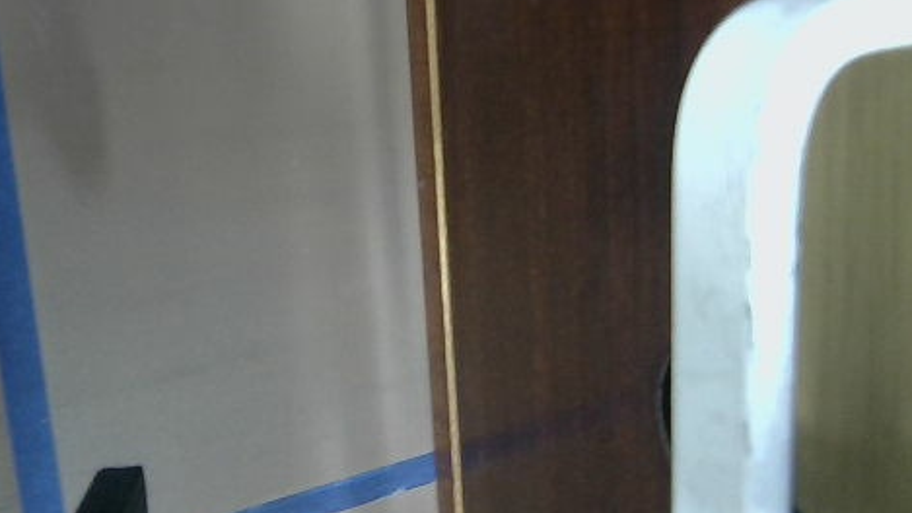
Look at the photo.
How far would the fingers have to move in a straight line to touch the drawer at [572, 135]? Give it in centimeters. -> 8 centimeters
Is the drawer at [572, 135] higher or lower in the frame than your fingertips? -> higher
